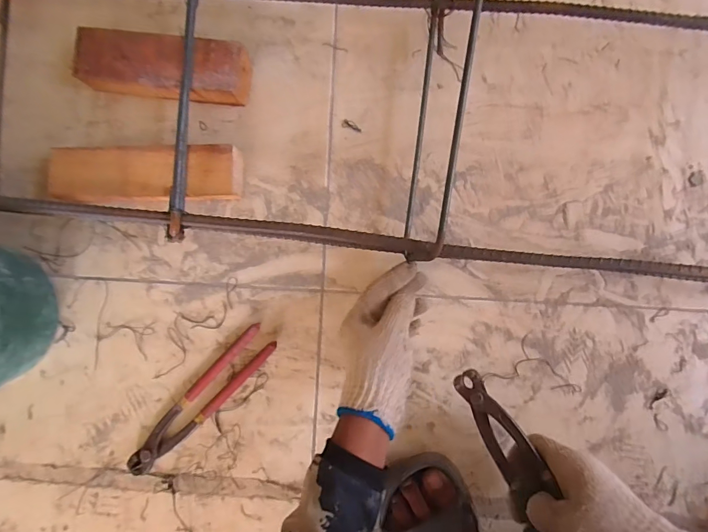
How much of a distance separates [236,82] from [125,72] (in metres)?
0.132

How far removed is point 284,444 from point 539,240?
15.52 inches

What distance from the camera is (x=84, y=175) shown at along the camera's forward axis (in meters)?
0.477

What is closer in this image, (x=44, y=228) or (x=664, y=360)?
(x=664, y=360)

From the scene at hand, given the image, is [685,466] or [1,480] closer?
[685,466]

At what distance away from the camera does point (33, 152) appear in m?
0.512

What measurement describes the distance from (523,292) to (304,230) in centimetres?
27.4

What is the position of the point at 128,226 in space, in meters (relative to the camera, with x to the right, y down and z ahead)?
(-0.287, -0.050, 0.507)

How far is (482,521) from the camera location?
467mm

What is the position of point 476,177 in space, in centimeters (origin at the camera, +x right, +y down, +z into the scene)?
(14.7, -10.7, 48.1)

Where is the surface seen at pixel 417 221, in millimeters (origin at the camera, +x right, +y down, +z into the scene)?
(77, -54, 481)

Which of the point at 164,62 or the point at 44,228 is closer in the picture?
the point at 164,62

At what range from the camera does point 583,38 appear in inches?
18.81

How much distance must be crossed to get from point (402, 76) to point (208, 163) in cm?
25.6

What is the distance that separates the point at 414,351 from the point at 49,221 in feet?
1.614

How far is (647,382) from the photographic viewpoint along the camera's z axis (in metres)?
0.462

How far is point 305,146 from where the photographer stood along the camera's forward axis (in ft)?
1.621

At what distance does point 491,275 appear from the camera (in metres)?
0.476

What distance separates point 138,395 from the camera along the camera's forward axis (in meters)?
0.499

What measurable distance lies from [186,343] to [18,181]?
303 millimetres

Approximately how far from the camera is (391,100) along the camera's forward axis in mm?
490
